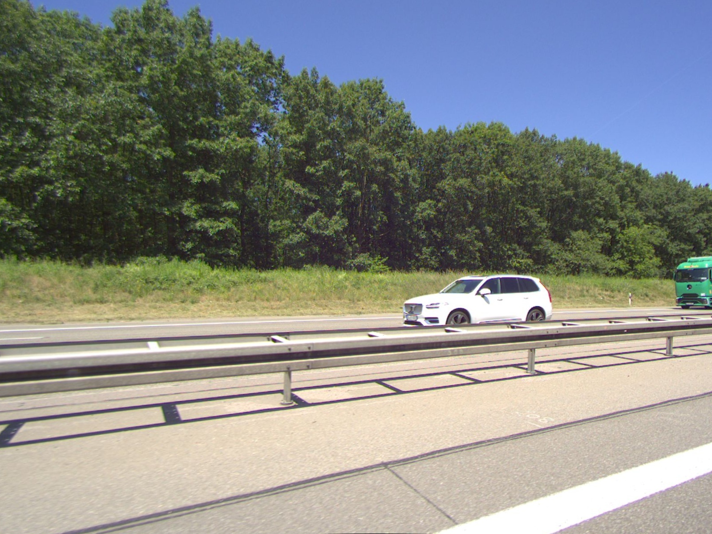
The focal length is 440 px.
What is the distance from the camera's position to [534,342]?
639 cm

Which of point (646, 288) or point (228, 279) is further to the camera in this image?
point (646, 288)

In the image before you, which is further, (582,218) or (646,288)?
(582,218)

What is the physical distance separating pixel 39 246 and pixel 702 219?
8719 centimetres

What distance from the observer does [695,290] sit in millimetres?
33456

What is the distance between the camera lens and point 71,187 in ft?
92.7

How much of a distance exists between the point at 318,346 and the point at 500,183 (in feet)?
164

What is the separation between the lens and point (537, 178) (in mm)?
54716

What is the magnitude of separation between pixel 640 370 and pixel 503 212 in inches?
2146

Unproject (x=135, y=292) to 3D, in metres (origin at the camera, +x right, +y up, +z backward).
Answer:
(-11.26, -1.26, -23.06)

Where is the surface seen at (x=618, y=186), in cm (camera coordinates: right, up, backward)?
(3673, 1088, -5945)

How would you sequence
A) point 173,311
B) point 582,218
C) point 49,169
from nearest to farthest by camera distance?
1. point 173,311
2. point 49,169
3. point 582,218

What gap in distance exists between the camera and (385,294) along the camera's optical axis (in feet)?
96.2

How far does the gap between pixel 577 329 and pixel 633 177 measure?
7077cm

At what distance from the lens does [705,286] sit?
1292 inches

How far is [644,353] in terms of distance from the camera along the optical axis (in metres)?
8.38

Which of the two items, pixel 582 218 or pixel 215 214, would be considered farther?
pixel 582 218

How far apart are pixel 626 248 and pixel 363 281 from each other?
4483 centimetres

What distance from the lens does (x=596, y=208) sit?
5873 centimetres

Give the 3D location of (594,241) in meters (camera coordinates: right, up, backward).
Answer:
(29.83, 3.04, -53.16)

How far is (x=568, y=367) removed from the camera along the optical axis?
686 centimetres

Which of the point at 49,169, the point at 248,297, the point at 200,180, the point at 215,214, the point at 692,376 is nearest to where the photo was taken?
the point at 692,376

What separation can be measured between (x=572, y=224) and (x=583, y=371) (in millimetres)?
58271
